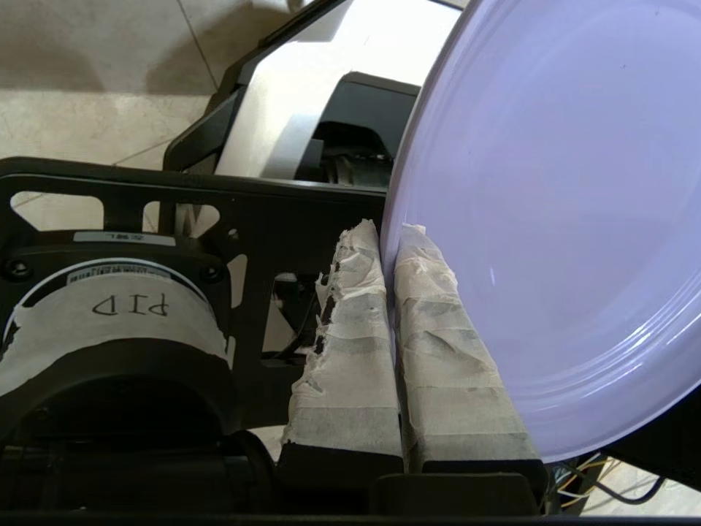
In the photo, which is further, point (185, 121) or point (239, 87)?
point (185, 121)

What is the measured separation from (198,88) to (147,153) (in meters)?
0.12

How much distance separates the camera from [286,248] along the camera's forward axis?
0.25 metres

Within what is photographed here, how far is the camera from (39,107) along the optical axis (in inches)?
24.20

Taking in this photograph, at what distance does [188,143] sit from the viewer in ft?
1.64

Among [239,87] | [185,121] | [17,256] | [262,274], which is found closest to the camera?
[17,256]

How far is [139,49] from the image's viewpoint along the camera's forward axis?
2.083ft

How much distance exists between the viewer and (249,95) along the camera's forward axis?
0.50 m

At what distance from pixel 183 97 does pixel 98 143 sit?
136 millimetres

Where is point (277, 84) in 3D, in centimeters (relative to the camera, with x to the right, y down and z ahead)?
(-7.7, -18.7, 49.7)

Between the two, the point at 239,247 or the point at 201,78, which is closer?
the point at 239,247

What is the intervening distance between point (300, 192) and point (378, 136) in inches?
13.66

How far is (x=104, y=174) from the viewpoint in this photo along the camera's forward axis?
20.0 cm

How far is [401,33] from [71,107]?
0.45 m

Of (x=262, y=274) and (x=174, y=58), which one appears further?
(x=174, y=58)

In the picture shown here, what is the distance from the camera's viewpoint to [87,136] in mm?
652

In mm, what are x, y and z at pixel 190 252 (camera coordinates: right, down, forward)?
(-75, -5, 220)

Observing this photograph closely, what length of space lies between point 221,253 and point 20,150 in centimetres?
56.0

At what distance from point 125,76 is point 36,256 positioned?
555 millimetres

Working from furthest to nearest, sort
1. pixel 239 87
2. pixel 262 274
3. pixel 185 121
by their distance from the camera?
1. pixel 185 121
2. pixel 239 87
3. pixel 262 274

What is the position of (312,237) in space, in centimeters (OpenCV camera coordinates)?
(-2.0, -1.4, 25.3)

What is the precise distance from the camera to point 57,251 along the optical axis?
18.5 centimetres

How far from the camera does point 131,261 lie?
0.664ft
